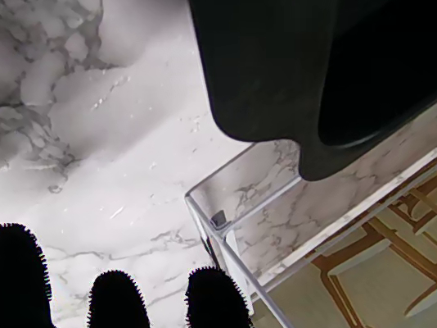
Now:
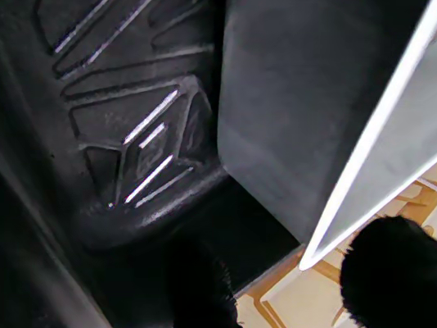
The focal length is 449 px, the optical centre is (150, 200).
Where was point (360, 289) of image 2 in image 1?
on the gripper
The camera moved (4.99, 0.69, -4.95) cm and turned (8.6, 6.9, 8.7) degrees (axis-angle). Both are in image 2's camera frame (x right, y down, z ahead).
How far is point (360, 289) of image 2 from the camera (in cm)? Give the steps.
Match in image 1: it moves with the camera, so can't triangulate
Depth by eye ≈ 8.3 cm
